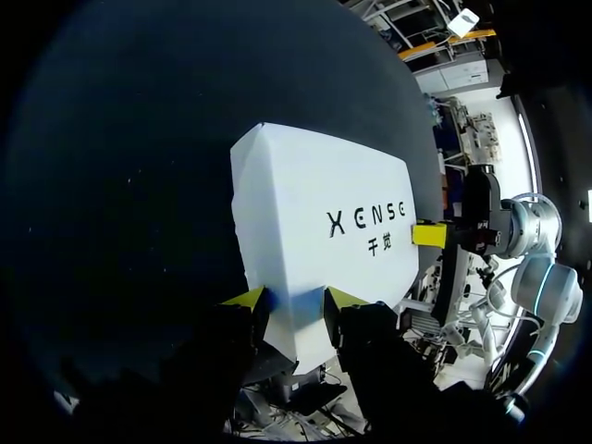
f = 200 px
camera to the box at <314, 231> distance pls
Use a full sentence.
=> In this image, the depth of the box at <314, 231> is roughly 0.109 metres.
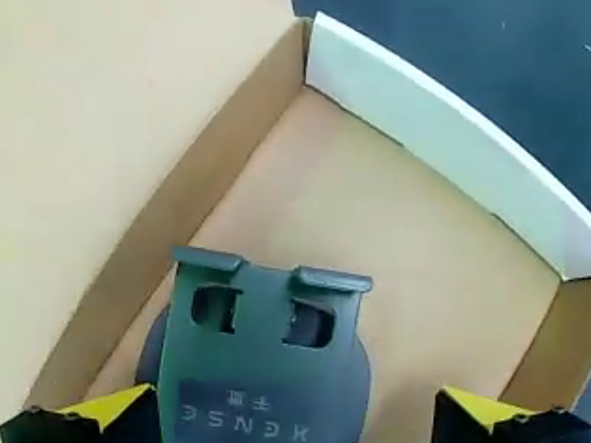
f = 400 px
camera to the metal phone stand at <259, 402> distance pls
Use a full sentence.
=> In this image, the depth of the metal phone stand at <259, 402> is roughly 0.105 metres.
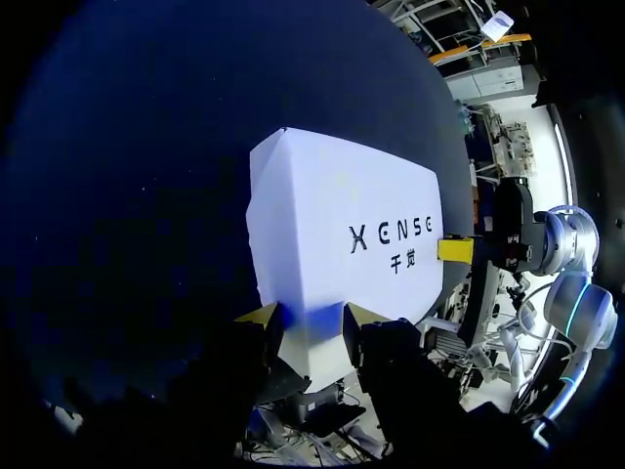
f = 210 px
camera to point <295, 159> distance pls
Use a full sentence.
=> In this image, the depth of point <295, 159> is roughly 0.092 metres.
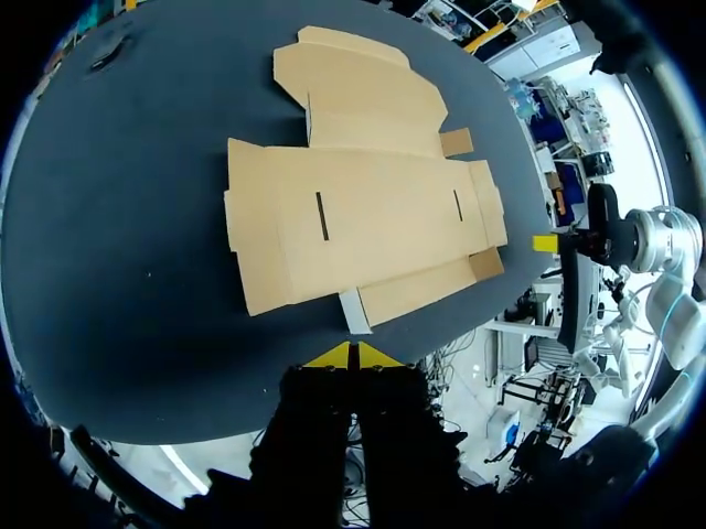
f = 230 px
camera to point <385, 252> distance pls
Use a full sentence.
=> In this image, the depth of point <385, 252> is roughly 0.226 metres.
